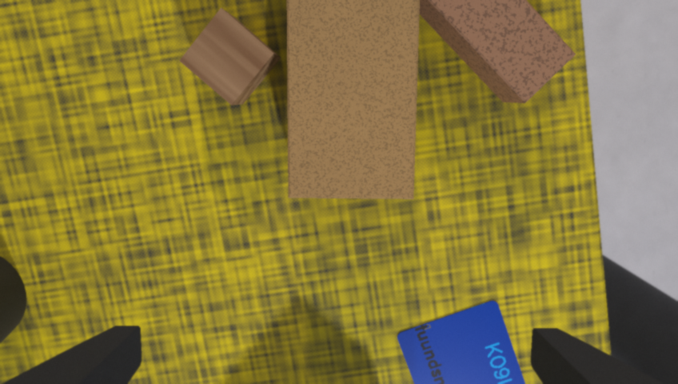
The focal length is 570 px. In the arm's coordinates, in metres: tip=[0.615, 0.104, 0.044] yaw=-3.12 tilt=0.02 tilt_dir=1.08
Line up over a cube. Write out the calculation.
Cube: pixel (229, 58)
Spot straight below the gripper: (339, 235)
Offset right in the image ~ -0.047 m
Offset up in the image ~ 0.084 m
Image right, in the arm's axes = (cos(yaw), sin(yaw)) = (cos(-3.12), sin(-3.12)) = (-1.000, -0.022)
Image up, in the arm's axes = (-sin(yaw), cos(yaw)) = (0.022, -1.000)
Move = offset right * image right + offset up * image up = -0.047 * (-1.000, -0.022) + 0.084 * (0.022, -1.000) = (0.049, -0.083) m
Goal = tip + move = (0.615, 0.104) + (0.049, -0.083) = (0.664, 0.021) m
Distance to move = sqrt(0.049**2 + (-0.083)**2) = 0.096 m
Already lined up (within 0.02 m)? 0.096 >= 0.02, so no
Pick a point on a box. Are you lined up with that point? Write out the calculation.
Box: pixel (352, 98)
Spot straight below the gripper: (339, 235)
Offset right in the image ~ 0.004 m
Offset up in the image ~ 0.068 m
Image right, in the arm's axes = (cos(yaw), sin(yaw)) = (cos(-3.12), sin(-3.12)) = (-1.000, -0.022)
Image up, in the arm's axes = (-sin(yaw), cos(yaw)) = (0.022, -1.000)
Move = offset right * image right + offset up * image up = 0.004 * (-1.000, -0.022) + 0.068 * (0.022, -1.000) = (-0.003, -0.068) m
Goal = tip + move = (0.615, 0.104) + (-0.003, -0.068) = (0.612, 0.036) m
Distance to move = sqrt((-0.003)**2 + (-0.068)**2) = 0.068 m
Lined up (within 0.02 m)? 0.068 >= 0.02, so no
